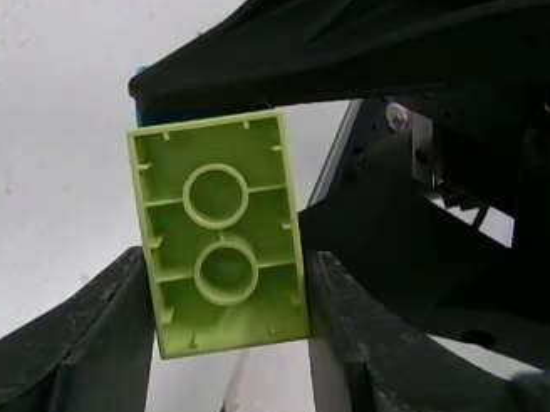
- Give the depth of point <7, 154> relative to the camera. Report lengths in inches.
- Its depth is about 13.0 in.
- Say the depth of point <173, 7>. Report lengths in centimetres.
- Roughly 45.1 cm.
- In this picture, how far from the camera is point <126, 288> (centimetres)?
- It's roughly 11.6 cm from the lens.
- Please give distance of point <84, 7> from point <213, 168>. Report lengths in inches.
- The distance is about 11.8 in.
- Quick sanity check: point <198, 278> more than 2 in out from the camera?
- yes
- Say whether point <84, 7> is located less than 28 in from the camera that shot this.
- yes
